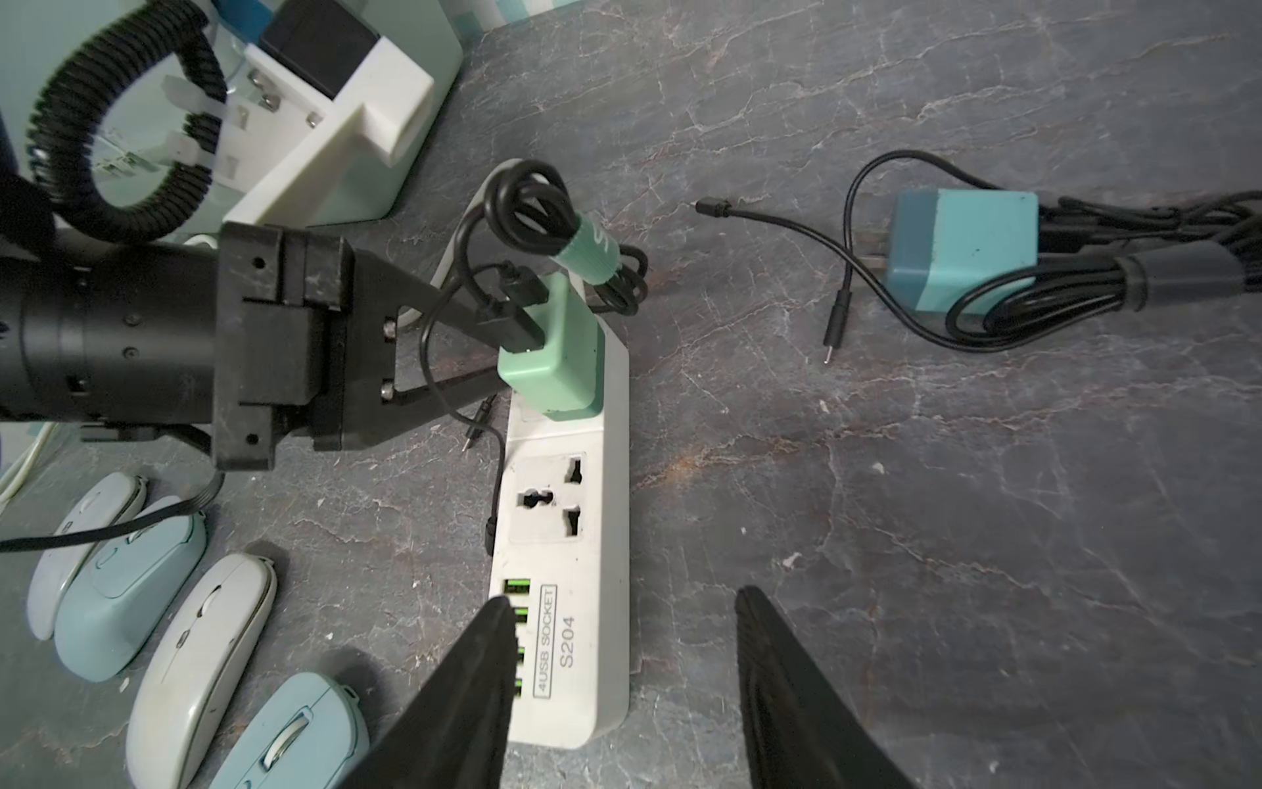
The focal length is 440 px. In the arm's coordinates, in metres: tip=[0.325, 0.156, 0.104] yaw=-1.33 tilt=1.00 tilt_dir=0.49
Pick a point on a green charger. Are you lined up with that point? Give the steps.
Green charger: at (553, 369)
Where the gripper would land if it went straight down: (709, 635)
Offset right in the picture ≈ -0.034 m
Offset up in the picture ≈ 0.077 m
Picture right, in the arm's axes = (cos(yaw), sin(yaw)) = (cos(-1.33), sin(-1.33)) = (0.238, -0.971)
Picture up, in the arm's axes = (-sin(yaw), cos(yaw)) = (0.971, 0.238)
Move = offset right * picture right + offset up * picture up = -0.034 * (0.238, -0.971) + 0.077 * (0.971, 0.238) = (0.067, 0.051) m
Target = tip + move = (0.325, 0.156) + (0.067, 0.051) = (0.392, 0.207) m
Length of the move = sqrt(0.067^2 + 0.051^2) = 0.084 m
Lined up (within 0.02 m)? 0.084 >= 0.02, so no
